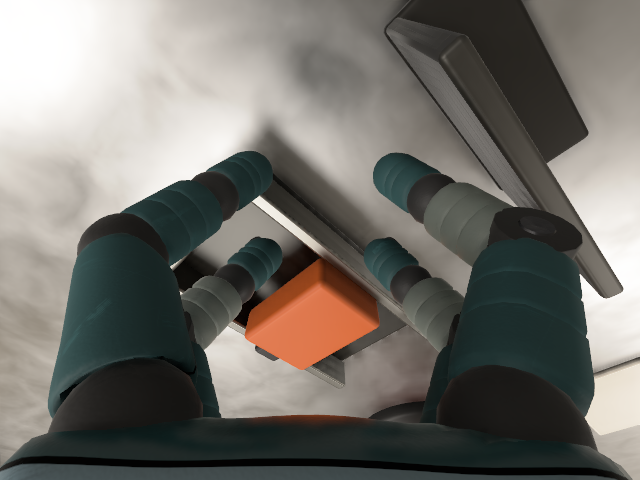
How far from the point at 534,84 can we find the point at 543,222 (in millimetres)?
132

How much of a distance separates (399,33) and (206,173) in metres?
0.09

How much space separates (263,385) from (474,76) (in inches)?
13.78

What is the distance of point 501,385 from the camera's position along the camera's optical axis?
43 millimetres

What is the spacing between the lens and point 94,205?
0.723 ft

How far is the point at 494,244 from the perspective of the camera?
71 millimetres

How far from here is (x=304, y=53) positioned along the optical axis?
0.17 meters

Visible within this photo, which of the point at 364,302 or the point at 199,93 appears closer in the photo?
the point at 199,93

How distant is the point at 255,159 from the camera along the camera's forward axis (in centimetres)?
10.8

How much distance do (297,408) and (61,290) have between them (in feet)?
0.88

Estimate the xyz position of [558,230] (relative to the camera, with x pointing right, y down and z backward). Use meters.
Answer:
(0.052, -0.002, -0.071)

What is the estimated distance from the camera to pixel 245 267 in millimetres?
121

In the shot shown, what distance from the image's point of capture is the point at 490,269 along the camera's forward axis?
0.07m

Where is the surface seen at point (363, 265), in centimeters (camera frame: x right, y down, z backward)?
(2.9, 1.7, -21.7)

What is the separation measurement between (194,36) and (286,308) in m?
0.15

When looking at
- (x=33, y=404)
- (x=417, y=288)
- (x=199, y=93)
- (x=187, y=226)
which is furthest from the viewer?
(x=33, y=404)

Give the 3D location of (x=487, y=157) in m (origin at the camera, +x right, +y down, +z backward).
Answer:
(0.073, -0.036, -0.141)

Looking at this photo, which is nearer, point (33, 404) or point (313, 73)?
point (313, 73)

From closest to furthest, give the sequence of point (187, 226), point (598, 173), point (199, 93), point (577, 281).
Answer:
point (577, 281), point (187, 226), point (199, 93), point (598, 173)

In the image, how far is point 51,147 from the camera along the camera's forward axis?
196mm

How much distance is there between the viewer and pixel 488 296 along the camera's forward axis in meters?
0.06

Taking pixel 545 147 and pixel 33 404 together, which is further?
pixel 33 404

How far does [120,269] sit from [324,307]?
0.14 m
